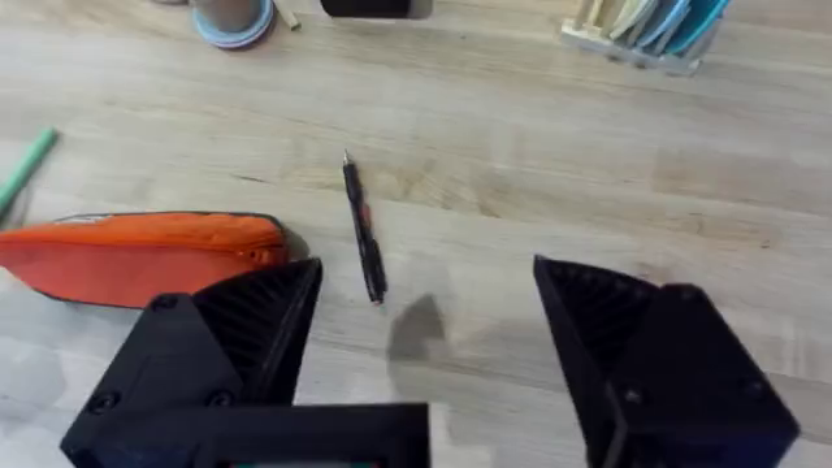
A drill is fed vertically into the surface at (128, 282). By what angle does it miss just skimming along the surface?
37 degrees.
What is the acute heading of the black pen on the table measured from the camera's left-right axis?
77 degrees.
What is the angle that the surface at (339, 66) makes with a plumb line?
90 degrees.
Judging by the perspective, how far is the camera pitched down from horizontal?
76 degrees.
